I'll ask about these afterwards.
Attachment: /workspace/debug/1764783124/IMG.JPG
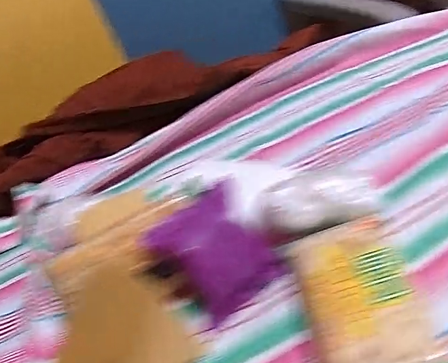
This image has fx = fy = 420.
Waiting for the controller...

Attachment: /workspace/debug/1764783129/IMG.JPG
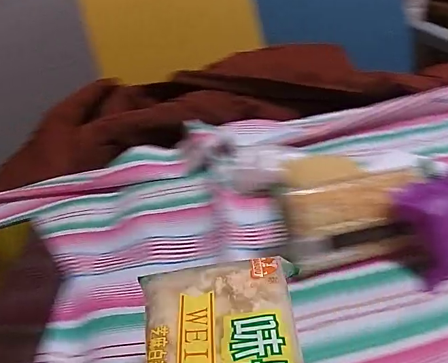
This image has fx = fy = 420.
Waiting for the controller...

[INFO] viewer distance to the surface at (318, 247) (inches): 10
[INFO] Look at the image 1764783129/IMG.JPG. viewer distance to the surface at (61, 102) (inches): 25
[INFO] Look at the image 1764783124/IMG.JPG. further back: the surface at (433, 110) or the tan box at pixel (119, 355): surface at (433, 110)
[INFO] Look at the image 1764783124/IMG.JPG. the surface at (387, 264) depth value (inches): 7
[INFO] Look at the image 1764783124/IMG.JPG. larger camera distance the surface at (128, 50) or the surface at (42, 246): surface at (128, 50)
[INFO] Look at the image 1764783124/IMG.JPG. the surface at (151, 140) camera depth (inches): 17
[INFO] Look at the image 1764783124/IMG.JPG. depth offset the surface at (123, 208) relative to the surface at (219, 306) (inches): 3
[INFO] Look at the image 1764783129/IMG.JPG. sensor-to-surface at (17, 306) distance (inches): 9
